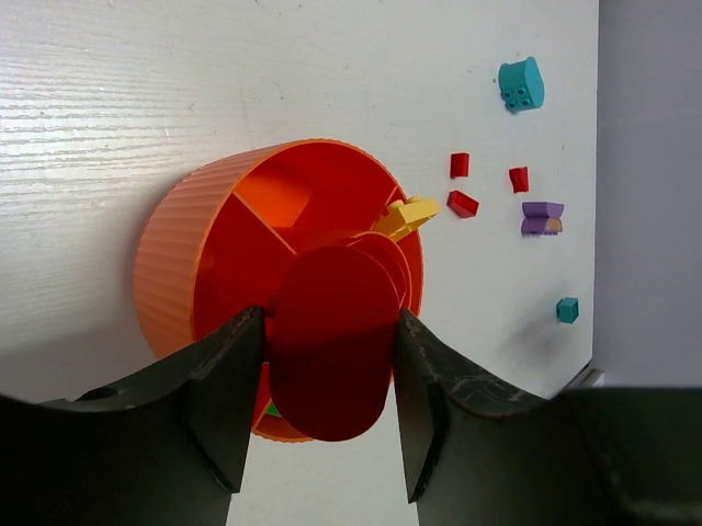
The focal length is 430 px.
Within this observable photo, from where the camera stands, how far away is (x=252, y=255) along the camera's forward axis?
0.639 feet

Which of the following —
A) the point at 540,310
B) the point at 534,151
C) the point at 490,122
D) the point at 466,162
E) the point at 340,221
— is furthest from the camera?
the point at 540,310

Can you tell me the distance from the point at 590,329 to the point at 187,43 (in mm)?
849

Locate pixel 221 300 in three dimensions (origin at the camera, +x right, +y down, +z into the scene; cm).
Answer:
(-5.6, 1.5, 19.8)

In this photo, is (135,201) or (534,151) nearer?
(135,201)

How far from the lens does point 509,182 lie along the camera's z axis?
54.4 cm

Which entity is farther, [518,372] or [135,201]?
[518,372]

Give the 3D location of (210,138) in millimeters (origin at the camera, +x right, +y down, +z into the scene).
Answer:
(-81, -79, 263)

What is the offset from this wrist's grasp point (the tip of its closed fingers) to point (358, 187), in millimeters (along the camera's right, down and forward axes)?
(14, -63, 101)

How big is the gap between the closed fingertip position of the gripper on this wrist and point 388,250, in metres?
0.064

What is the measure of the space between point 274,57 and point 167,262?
18.1cm

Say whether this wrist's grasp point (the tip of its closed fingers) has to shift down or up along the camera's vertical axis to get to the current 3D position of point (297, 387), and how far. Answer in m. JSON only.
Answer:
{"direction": "down", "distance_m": 0.021}

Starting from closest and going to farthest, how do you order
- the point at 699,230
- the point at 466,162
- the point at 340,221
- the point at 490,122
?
the point at 340,221 < the point at 466,162 < the point at 490,122 < the point at 699,230

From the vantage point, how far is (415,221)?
225 mm

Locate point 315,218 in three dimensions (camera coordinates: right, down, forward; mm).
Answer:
(-18, -31, 278)

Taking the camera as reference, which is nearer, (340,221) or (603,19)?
(340,221)

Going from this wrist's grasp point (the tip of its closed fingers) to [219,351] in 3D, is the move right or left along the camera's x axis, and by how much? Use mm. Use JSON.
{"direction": "left", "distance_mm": 24}

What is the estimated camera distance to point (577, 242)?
73.8cm

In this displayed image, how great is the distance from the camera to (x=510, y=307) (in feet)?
1.874

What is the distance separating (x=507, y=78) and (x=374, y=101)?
0.231m

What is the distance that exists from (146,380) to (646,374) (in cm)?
101.2

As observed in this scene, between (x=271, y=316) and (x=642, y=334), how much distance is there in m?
0.931

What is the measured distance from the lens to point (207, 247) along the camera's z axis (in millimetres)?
195

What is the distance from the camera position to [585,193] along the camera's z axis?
74.7cm

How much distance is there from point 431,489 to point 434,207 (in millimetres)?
172

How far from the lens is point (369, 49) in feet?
1.153

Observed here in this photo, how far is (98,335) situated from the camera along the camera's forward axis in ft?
0.745
